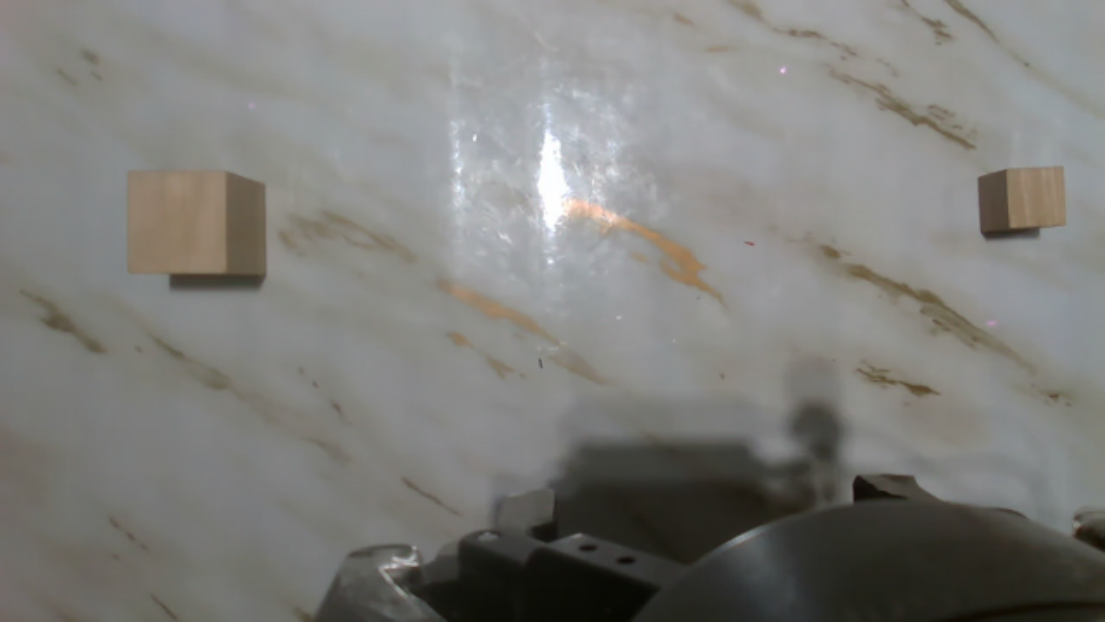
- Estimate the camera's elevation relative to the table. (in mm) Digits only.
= 427
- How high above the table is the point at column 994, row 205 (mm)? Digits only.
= 16
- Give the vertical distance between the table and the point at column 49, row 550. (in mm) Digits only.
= 0
